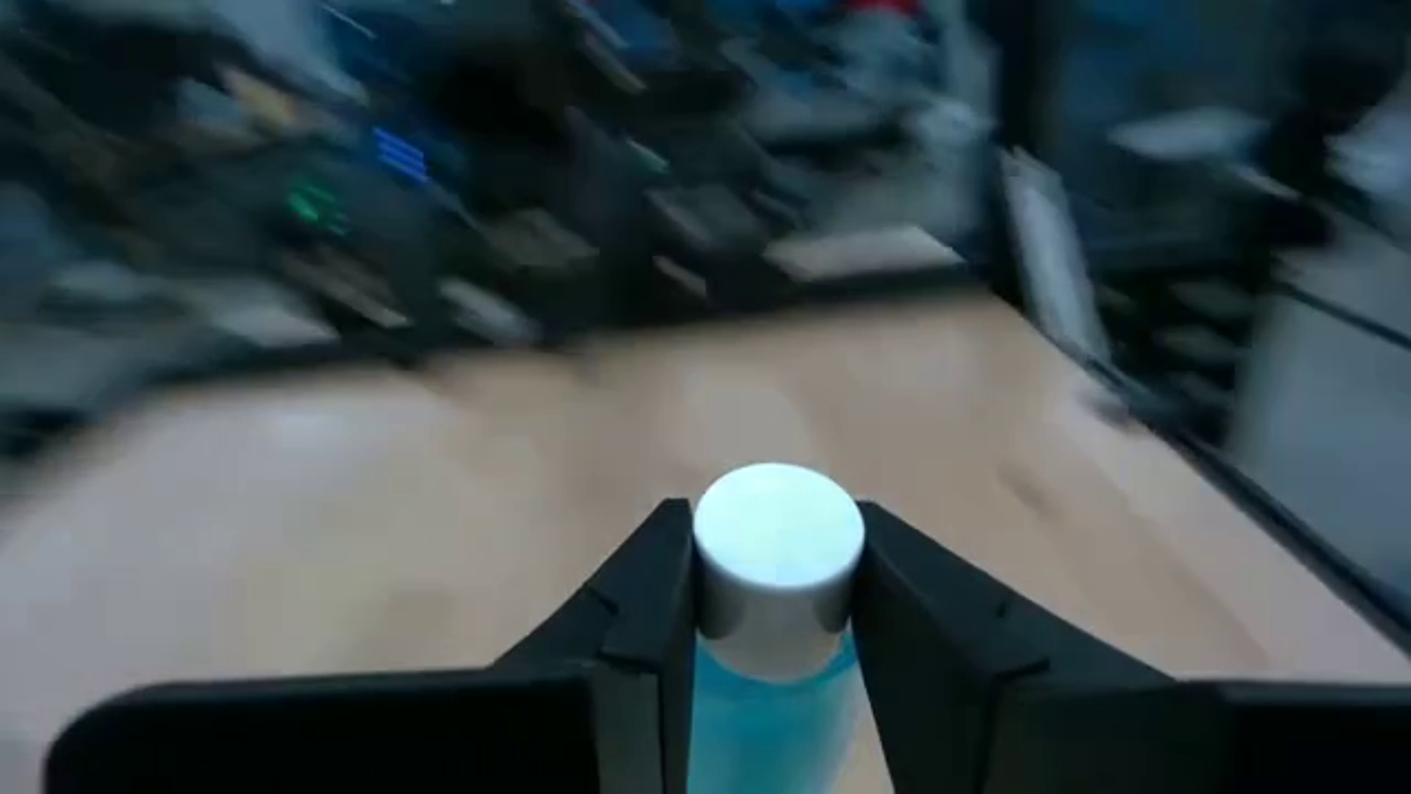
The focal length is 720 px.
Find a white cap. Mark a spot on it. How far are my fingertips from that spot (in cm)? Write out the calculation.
Where the fingertips would meet: at (777, 529), depth ≈ 11.0 cm
White cap: at (777, 514), depth ≈ 9.7 cm
Ahead = object depth - fingertip depth = 9.7 - 11.0 = -1.3 cm
Right of the fingertips ≈ -0.1 cm
Down from the fingertips ≈ -0.4 cm
Straight-line distance = sqrt(ahead^2 + right^2 + down^2) = sqrt((-1.3)^2 + (-0.1)^2 + (-0.4)^2) = 1.4 cm
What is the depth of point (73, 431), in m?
0.530
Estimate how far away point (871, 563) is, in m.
0.089
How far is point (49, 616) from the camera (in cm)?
35.8
